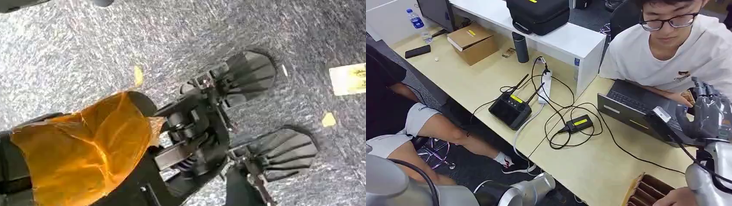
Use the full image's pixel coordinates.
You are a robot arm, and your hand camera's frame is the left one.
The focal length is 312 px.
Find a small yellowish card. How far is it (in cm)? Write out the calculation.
Location: (359, 77)
Edge pixels: (356, 63), (360, 93)
Apparent size = sqrt((360 - 356)**2 + (93 - 63)**2) = 30 px
Actual size ~ 6.1 cm
Depth = focal length * actual size / apparent size = 312 * 6.1 / 30 = 63.4 cm
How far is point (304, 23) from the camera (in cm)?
65.2
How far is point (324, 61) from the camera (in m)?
0.65
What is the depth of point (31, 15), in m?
1.14
